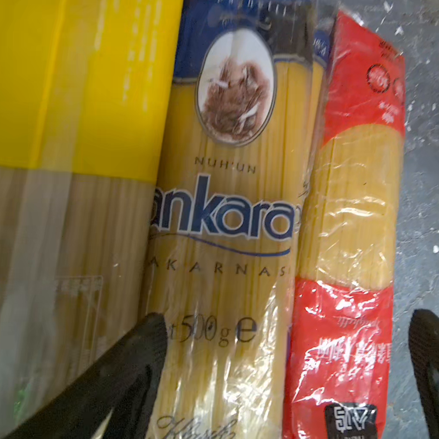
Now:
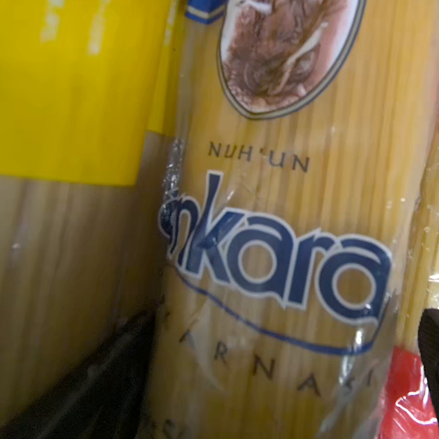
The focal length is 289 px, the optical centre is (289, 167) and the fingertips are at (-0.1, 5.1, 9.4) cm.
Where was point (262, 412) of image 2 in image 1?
[243, 287]
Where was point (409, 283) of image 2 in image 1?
[307, 238]
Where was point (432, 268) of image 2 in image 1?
[321, 229]
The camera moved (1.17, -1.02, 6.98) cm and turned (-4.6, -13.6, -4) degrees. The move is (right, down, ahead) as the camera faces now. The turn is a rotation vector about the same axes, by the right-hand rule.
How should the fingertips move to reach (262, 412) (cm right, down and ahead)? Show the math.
Same point in image 1: (243, 287)
Lens distortion: small
With the camera's turn undone = (243, 287) rotated by (4.6, 13.6, 4) degrees = (305, 258)
Shift in y = 258 - 412 = -154 px
Pixels from centre = 258 - 167 = 91 px
Depth = (focal length * move down - pixels from centre * move ahead) / shift = (289 * (-1.02) - 91 * 6.98) / (-154) = (-294.78 - 635.18) / (-154) = -929.96 / (-154) = 6.0 cm
Right of the camera ≈ -0.6 cm
Down from the camera ≈ 4.8 cm
Offset = (right, down, depth) - fingertips = (-0.6, 4.8, 6.0) - (-0.1, 5.1, 9.4) = (-0.5, -0.3, -3.4) cm
Would closing now pinch that exact spot? maybe
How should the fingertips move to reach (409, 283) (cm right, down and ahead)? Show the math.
Same point in image 1: (307, 238)
Lens distortion: small
With the camera's turn undone = (307, 238) rotated by (4.6, 13.6, 4) degrees = (373, 220)
Shift in y = 220 - 283 = -63 px
Pixels from centre = 220 - 167 = 53 px
Depth = (focal length * move down - pixels from centre * move ahead) / shift = (289 * (-1.02) - 53 * 6.98) / (-63) = (-294.78 - 369.94) / (-63) = -664.72 / (-63) = 10.6 cm
Right of the camera ≈ 4.4 cm
Down from the camera ≈ 4.0 cm
Offset = (right, down, depth) - fingertips = (4.4, 4.0, 10.6) - (-0.1, 5.1, 9.4) = (4.5, -1.1, 1.2) cm
Would closing now pinch that exact spot? no
